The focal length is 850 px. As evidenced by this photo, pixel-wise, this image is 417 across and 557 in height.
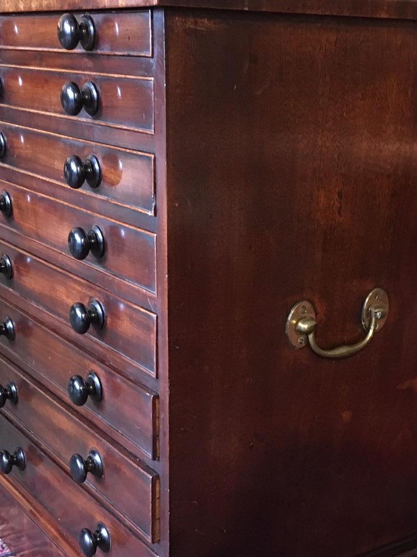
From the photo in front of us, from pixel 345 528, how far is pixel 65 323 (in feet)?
1.51

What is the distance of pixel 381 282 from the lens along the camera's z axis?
1.05 meters

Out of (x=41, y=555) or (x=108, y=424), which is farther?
(x=41, y=555)

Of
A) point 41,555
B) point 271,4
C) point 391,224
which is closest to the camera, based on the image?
point 271,4

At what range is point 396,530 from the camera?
1164 millimetres

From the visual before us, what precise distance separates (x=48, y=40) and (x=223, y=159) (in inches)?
12.1

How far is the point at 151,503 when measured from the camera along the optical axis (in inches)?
37.5

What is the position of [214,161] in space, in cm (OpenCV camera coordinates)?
(1, -12, 87)

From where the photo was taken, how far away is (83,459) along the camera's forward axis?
3.57ft

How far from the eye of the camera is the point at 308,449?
1.03 m

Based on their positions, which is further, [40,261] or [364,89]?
[40,261]

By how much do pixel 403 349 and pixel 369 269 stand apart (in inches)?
5.3

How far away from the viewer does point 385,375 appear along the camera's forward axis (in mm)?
1083

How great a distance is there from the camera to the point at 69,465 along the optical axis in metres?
1.15

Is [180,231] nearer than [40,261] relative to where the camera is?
Yes

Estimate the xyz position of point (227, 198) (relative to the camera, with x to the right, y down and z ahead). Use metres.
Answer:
(0.02, -0.08, 0.88)

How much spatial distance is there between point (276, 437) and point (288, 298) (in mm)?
169

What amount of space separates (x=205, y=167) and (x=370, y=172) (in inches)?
9.1

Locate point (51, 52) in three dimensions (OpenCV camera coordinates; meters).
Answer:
(-0.19, -0.27, 1.04)

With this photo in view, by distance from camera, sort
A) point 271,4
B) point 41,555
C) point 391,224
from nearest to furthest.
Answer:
point 271,4 → point 391,224 → point 41,555

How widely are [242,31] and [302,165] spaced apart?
0.16 meters

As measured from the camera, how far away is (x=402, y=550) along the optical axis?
1.17m

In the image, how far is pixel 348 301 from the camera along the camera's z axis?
1.02m
